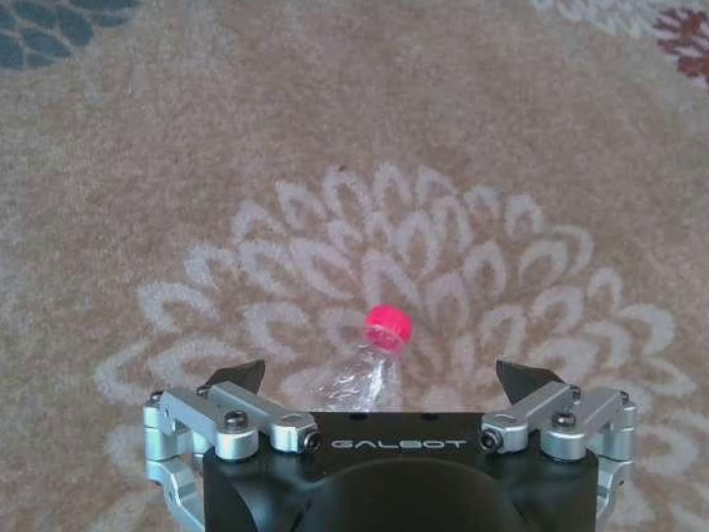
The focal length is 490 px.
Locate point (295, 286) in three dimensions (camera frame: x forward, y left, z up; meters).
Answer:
(0.365, 0.044, -0.015)

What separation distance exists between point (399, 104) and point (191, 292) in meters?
0.278

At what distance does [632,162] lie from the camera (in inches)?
20.16

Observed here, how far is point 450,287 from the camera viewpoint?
0.391 metres

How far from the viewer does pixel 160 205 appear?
376 millimetres

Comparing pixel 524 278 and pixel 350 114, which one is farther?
pixel 350 114

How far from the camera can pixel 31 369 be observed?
0.302 metres

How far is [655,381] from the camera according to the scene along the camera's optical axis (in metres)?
0.385

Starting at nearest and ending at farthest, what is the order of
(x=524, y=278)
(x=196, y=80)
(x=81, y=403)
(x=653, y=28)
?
1. (x=81, y=403)
2. (x=524, y=278)
3. (x=196, y=80)
4. (x=653, y=28)

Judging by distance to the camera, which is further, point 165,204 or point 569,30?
point 569,30

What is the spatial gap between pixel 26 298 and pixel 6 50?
0.818 feet

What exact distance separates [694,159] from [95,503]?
637 mm

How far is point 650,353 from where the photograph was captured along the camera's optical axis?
0.397m

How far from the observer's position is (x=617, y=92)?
572 millimetres

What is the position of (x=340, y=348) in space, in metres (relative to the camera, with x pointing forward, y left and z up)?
(0.347, 0.010, -0.058)

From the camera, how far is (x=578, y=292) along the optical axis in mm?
414

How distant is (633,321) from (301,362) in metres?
0.282

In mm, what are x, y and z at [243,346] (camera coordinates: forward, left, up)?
(335, 76, -54)

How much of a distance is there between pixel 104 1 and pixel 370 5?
0.927 feet

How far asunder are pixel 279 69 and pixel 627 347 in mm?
402

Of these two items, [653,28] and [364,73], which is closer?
[364,73]

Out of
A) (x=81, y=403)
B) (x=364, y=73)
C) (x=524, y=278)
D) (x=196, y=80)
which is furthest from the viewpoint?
(x=364, y=73)

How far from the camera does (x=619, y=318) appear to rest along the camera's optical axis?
16.09 inches
